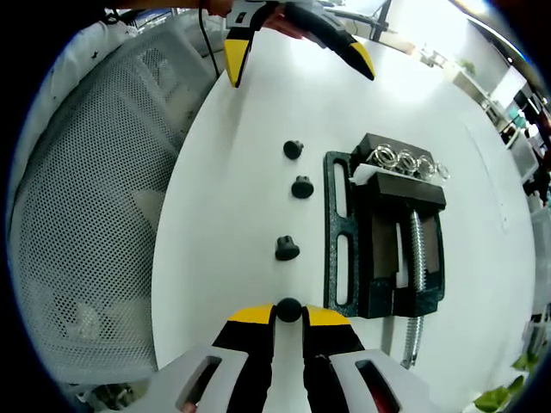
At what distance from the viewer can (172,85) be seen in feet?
0.584

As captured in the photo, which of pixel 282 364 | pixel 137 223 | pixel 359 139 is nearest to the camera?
pixel 282 364

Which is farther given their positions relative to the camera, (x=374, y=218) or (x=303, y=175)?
(x=303, y=175)

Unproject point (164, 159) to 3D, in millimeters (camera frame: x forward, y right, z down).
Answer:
(185, -153, -76)

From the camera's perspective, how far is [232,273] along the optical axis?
0.140 m

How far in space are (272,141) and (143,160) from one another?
0.158 meters

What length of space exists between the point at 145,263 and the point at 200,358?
6.10 inches

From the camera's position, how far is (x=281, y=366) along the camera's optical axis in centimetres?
11.7

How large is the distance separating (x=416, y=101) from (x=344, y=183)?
0.297m

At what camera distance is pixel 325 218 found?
0.154 metres

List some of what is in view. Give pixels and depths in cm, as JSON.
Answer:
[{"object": "rubber stopper", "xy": [289, 311], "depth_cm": 12.1}]

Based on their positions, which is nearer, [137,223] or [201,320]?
[201,320]

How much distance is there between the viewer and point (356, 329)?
128 mm

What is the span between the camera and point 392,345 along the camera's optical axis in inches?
4.76

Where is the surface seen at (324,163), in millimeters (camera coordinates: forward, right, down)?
(171, 38, -55)

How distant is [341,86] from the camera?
22.3 cm

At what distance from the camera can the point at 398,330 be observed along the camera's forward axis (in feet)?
0.413

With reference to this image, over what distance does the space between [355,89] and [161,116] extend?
293mm
